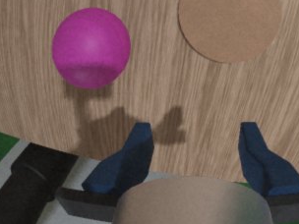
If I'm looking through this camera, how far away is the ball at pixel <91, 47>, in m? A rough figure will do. 0.15 m
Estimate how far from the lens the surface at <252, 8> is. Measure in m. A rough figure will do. 0.16 m
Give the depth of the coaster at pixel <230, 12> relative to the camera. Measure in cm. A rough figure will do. 17 cm
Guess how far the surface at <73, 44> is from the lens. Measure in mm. 146 mm
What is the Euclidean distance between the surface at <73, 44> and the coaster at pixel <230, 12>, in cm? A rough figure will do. 13 cm
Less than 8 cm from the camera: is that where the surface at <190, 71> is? No
